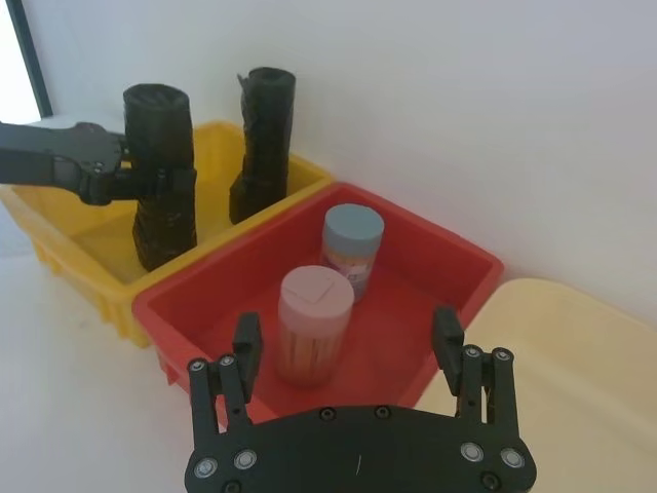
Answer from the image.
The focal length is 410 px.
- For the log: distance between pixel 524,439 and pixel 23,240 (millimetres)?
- 464mm
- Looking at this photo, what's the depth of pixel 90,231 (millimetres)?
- 393mm
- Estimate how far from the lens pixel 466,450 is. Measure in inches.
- 4.1in
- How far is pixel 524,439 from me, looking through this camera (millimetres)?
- 294mm
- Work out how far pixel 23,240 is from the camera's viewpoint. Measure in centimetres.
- 37.7cm
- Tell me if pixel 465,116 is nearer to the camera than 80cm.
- Yes
